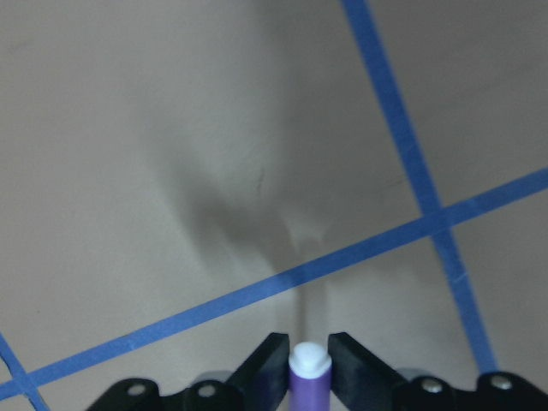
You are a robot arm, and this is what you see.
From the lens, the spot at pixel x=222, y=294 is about 20.5 centimeters away.
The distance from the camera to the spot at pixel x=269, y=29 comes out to 17.4 centimeters.
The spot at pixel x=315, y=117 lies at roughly 18.2 centimeters from the camera.
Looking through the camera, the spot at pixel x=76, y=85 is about 18.5 centimeters away.
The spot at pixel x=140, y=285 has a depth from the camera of 20.7 centimeters.
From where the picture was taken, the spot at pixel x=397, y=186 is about 18.7 centimeters away.
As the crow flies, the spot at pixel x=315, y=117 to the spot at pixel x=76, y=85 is 11.2 centimeters.
